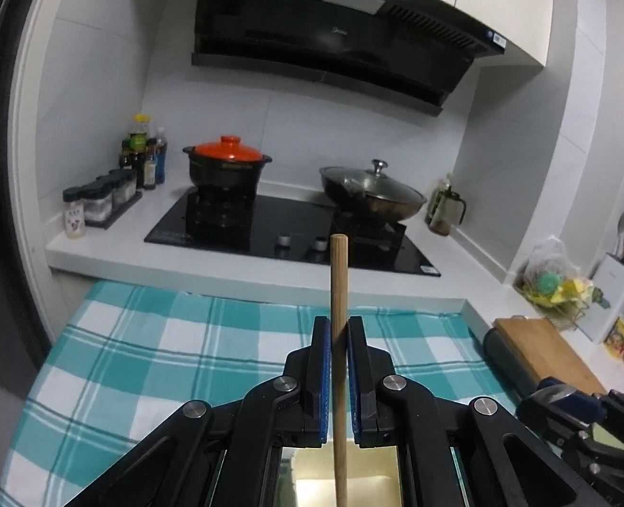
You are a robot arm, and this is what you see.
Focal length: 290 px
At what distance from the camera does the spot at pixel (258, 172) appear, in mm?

754 millimeters.

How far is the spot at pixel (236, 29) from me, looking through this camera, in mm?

653 millimeters.

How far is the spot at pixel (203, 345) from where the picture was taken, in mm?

455 millimeters.

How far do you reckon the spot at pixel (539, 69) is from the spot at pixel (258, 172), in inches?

37.5 inches.

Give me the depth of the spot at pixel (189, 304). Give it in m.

0.526 meters.

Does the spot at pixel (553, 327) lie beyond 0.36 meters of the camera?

Yes.

